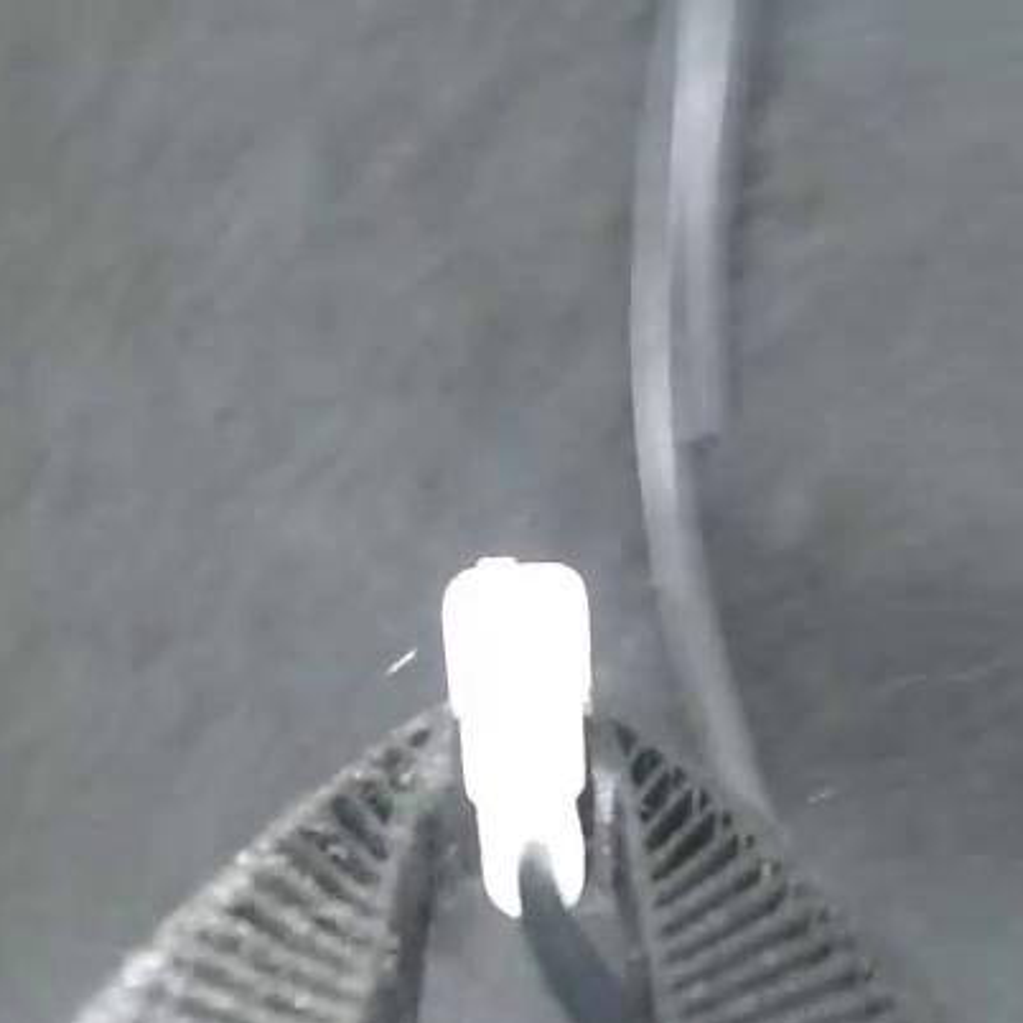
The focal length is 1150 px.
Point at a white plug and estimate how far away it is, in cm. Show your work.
Pixel: (512, 690)
Edge pixels: (461, 739), (583, 734)
Size in pixels = sqrt((583 - 461)^2 + (739 - 734)^2) = 122 px
Physical size ≈ 1.3 cm
Distance from the camera = focal length * physical size / size in pixels = 1150 * 1.3 / 122 = 12.3 cm
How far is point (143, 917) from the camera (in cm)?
16.9
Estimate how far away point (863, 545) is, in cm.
15.9
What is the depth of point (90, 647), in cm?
16.3
